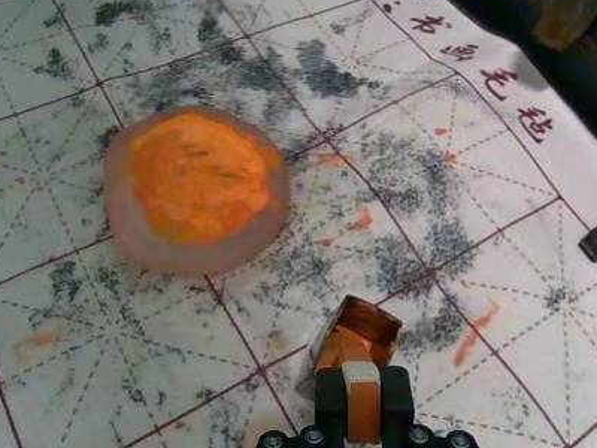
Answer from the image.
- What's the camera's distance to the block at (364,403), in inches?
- roughly 5.9 inches
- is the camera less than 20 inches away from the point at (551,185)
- yep
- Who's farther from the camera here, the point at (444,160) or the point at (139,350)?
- the point at (444,160)
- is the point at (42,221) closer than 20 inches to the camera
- yep
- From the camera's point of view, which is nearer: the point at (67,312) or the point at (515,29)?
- the point at (67,312)
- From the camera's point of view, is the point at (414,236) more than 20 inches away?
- nope
